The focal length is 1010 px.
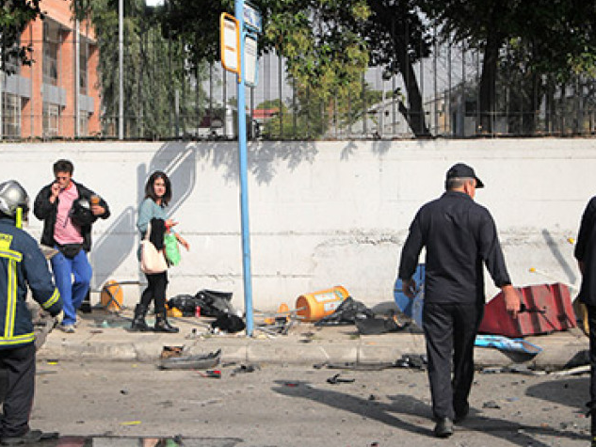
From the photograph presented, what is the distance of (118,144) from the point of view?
12.2m

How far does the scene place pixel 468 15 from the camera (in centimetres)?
1241

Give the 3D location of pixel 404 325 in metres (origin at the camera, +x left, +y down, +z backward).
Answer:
(-1.13, 1.08, -10.89)

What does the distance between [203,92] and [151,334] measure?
347 cm

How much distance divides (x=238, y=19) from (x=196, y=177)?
8.95 feet

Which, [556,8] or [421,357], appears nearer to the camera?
[421,357]

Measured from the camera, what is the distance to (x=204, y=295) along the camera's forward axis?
38.0 ft

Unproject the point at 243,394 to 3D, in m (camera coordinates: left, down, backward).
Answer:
(0.44, 1.38, -8.16)

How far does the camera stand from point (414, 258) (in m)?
6.91

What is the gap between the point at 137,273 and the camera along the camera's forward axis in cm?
1219

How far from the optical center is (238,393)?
8.19 metres

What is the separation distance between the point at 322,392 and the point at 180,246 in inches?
171

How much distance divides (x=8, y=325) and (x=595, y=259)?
367cm

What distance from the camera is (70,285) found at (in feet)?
34.5

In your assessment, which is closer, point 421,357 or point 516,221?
point 421,357

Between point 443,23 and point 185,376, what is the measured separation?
5.88 meters

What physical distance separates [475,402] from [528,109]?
214 inches

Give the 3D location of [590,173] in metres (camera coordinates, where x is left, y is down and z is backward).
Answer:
(-3.46, -0.59, -12.17)

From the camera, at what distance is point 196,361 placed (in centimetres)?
924

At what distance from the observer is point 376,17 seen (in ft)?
42.8
